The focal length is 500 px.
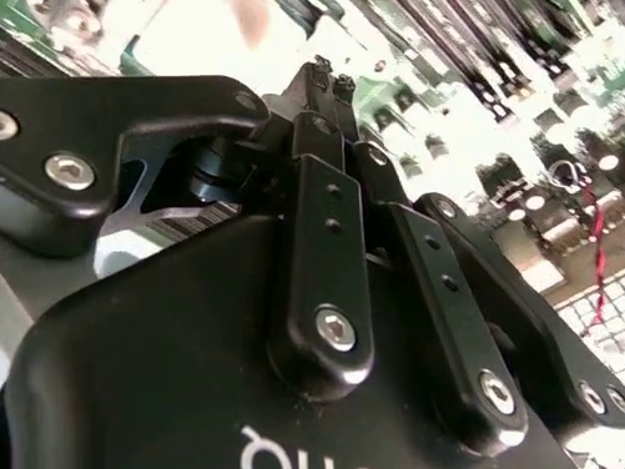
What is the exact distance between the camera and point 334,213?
0.310ft

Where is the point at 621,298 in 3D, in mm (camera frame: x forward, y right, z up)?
(191, 114, -24)

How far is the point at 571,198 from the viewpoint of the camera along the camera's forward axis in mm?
204

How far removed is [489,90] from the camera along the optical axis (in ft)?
0.547

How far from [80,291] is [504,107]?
14.4 cm

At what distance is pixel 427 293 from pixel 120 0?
11.9 centimetres

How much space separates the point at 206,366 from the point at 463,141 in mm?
154

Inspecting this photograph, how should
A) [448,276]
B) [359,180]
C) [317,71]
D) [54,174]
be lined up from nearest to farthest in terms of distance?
[54,174]
[448,276]
[359,180]
[317,71]

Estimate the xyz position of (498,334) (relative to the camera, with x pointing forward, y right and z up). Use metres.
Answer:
(0.112, 0.040, -0.022)

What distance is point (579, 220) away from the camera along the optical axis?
203 millimetres

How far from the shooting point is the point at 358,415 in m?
0.071

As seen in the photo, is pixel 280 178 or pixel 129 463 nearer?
pixel 129 463

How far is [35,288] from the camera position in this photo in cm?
6.8

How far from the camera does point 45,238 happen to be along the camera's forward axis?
0.071 meters

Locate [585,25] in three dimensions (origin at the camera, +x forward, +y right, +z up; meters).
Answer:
(0.161, 0.088, 0.067)

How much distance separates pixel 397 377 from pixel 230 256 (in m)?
0.033

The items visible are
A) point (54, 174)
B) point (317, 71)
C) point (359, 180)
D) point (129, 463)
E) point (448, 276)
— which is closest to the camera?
point (129, 463)

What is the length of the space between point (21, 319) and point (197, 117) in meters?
0.055

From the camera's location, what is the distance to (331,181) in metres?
0.103

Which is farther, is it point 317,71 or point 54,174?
point 317,71

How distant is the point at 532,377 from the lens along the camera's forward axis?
10.3 centimetres

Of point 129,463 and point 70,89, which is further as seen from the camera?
point 70,89

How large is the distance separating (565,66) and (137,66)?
13.4 centimetres
